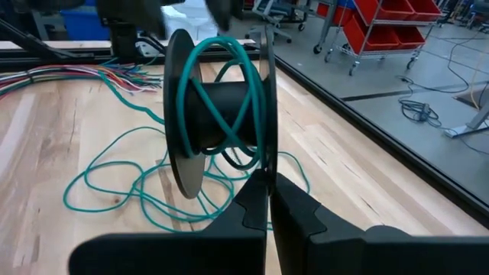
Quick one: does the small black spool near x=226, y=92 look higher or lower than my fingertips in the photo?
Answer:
higher
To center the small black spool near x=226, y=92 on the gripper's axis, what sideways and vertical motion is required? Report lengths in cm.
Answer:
left 2.0 centimeters, then up 3.5 centimeters
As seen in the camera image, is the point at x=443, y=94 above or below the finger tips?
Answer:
above
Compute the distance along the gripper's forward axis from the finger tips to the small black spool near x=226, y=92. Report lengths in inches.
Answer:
around 0.8 inches
